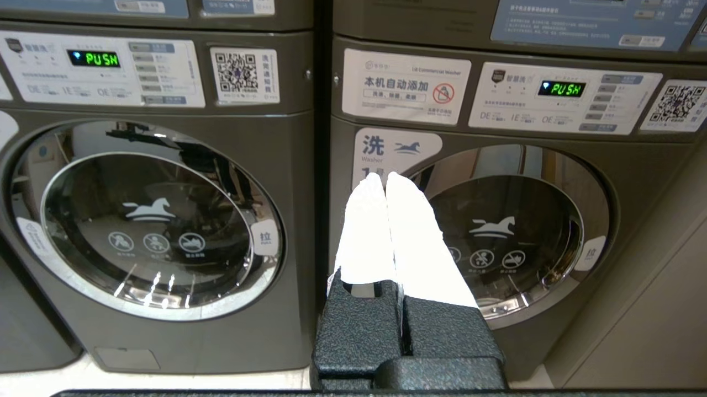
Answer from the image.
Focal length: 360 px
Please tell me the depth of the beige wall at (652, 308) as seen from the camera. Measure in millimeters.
Approx. 929mm
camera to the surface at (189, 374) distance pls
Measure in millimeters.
Approx. 1096mm
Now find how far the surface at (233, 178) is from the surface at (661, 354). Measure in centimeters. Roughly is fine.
Approx. 127cm
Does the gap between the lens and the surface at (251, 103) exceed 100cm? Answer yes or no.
No
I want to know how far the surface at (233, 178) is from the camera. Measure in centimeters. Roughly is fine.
Approx. 69cm
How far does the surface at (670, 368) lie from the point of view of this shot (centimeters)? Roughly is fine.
Approx. 109cm
